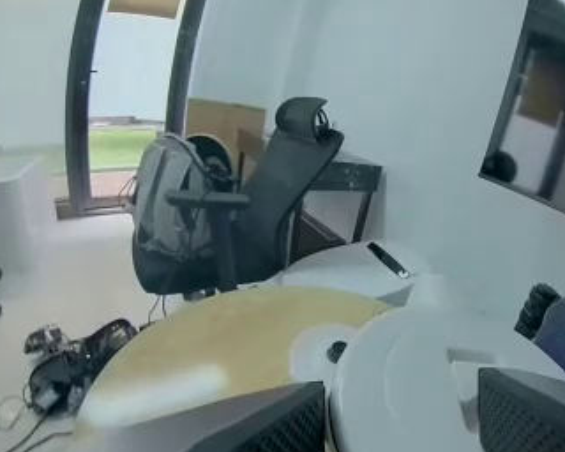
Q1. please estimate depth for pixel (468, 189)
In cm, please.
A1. Around 89.1 cm.

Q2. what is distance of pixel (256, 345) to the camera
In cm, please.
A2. 40.1 cm.

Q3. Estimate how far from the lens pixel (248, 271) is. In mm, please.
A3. Its depth is about 1087 mm.

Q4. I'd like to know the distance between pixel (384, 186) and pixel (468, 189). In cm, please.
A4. I'd say 50.4 cm.

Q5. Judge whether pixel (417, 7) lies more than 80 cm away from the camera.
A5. Yes

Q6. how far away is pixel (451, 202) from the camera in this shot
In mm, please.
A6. The camera is 976 mm from pixel (451, 202).

